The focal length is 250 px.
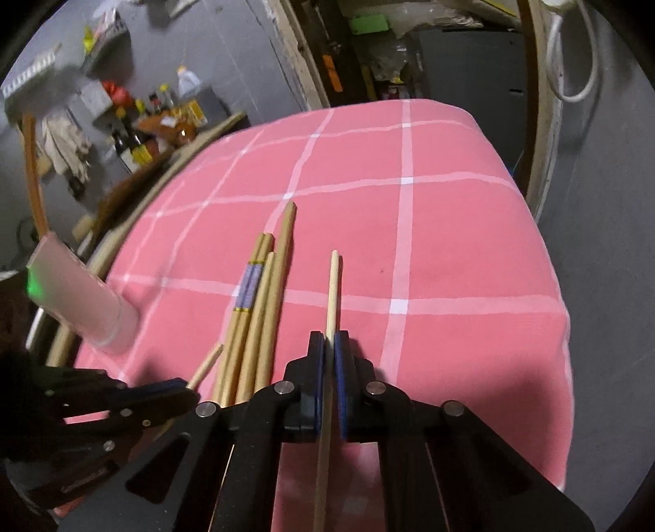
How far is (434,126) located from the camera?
0.708 ft

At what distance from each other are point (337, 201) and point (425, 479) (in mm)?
185

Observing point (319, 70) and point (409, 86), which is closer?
point (319, 70)

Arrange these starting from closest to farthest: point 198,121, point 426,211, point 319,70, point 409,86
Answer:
point 426,211 → point 319,70 → point 198,121 → point 409,86

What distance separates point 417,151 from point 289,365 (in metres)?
0.203

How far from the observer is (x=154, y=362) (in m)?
0.160

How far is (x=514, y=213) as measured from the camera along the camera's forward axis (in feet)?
0.442

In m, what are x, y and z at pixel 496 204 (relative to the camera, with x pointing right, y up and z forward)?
(0.120, 0.049, 0.142)

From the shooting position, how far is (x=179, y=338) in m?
0.166

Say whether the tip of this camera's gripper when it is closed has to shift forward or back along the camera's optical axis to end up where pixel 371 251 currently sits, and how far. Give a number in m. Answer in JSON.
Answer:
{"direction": "forward", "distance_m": 0.026}

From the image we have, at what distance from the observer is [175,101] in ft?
2.073

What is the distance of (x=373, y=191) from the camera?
0.608 feet

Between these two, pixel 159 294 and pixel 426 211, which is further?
pixel 159 294

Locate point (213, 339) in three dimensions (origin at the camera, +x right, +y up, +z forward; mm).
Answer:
(-75, -44, 155)

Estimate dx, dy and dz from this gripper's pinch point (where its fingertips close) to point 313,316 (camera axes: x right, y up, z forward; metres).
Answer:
(-0.008, 0.012, 0.013)

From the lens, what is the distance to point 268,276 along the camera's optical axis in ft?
0.540

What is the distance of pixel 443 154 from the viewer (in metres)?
0.186

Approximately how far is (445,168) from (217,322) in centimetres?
20.9

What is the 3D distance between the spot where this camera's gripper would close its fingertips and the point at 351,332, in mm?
14

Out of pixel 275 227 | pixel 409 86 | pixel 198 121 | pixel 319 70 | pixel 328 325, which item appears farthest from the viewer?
pixel 409 86

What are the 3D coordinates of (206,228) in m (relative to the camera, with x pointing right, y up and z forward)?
(-0.120, 0.045, 0.232)

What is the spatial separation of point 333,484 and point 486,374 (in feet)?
0.283

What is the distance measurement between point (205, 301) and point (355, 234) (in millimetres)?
122

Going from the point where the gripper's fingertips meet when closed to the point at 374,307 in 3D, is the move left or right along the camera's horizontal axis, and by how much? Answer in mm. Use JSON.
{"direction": "right", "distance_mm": 26}

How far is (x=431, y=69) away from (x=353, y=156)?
0.884m

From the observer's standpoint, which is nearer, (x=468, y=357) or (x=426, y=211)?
(x=468, y=357)

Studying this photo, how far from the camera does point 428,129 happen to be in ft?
0.704
